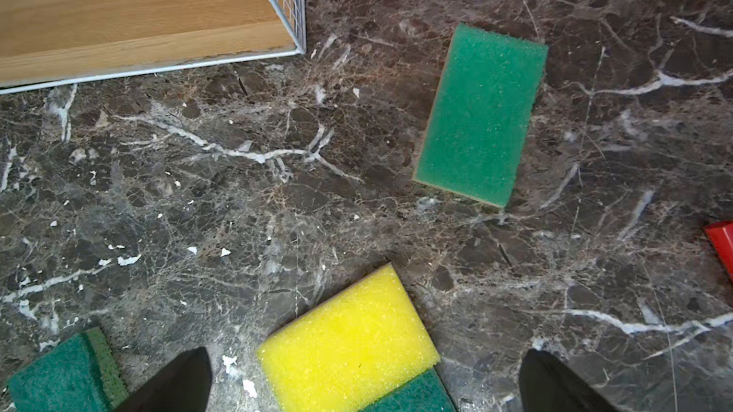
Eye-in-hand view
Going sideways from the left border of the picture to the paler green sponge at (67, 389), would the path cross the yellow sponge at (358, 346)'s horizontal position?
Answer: no
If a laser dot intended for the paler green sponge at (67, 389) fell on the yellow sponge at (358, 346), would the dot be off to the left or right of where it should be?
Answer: right
